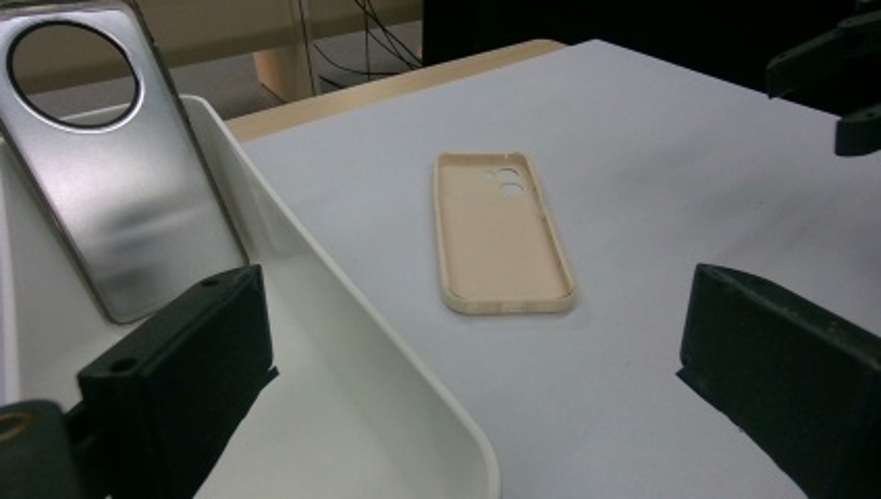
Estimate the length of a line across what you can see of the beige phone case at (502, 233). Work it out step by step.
True span ≈ 8.3 cm
Edges: (437, 237), (556, 230)
Span in pixels = √((556 − 437)² + (237 − 230)²) = 119 px
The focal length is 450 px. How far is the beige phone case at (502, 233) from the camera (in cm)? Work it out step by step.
Depth = focal length × true span ÷ span in pixels = 450 × 8.3 ÷ 119 = 31.4 cm
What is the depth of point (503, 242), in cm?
31.1
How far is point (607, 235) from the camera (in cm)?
32.2
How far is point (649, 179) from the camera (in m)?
0.38
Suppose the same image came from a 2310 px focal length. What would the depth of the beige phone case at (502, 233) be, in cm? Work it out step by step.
Depth = focal length × true span ÷ span in pixels = 2310 × 8.3 ÷ 119 = 161.1 cm
